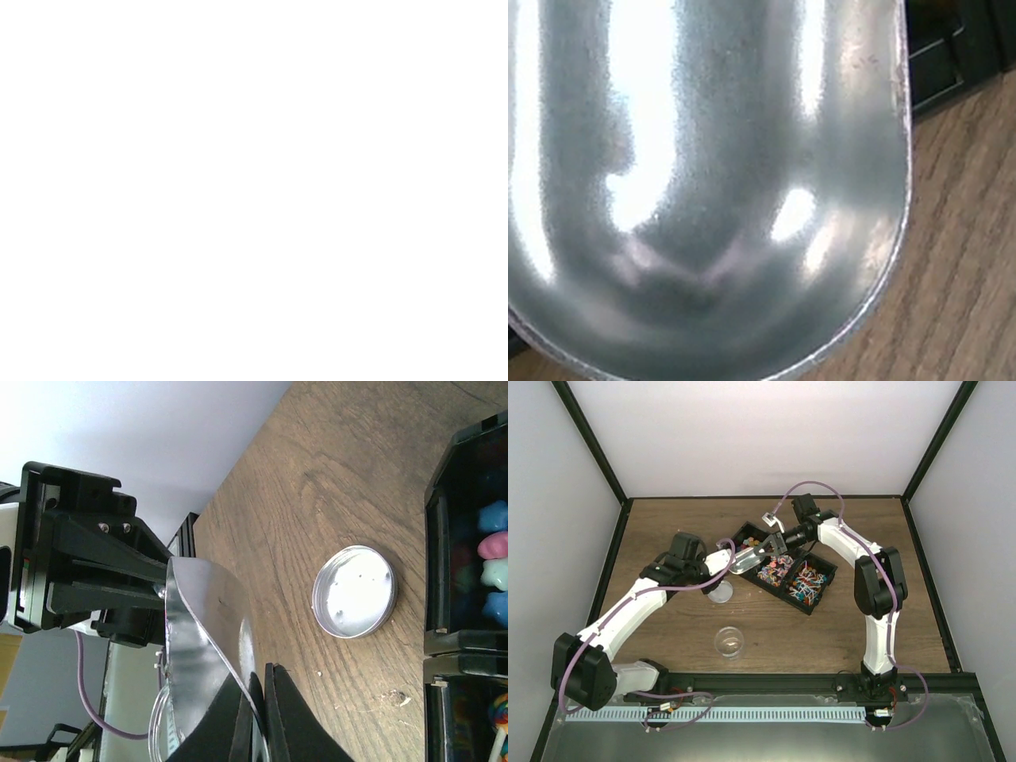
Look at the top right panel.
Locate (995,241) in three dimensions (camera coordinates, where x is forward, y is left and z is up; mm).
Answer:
(264, -86, -19)

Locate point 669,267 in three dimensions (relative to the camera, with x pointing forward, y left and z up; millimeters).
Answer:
(111, 15, -13)

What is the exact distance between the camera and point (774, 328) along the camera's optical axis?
0.105 m

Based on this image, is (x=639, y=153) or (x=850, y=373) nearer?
(x=639, y=153)

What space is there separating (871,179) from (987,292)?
16.2 cm

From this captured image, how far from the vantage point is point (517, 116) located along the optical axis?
10.9 centimetres

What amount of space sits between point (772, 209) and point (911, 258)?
0.160m

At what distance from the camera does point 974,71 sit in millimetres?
250

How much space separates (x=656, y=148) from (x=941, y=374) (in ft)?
0.568

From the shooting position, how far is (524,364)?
264 millimetres

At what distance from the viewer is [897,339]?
0.255 meters

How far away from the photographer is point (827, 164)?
0.117m

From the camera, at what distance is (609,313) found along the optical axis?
0.104 meters

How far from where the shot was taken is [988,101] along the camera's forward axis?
0.283 metres

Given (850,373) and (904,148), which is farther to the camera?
(850,373)

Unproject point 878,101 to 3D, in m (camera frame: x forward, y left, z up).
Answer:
(0.116, -0.019, 0.015)

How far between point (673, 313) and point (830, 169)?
0.115 feet

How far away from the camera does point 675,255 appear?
0.112 metres

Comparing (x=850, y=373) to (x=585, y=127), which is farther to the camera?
(x=850, y=373)

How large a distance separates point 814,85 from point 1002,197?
0.564 ft
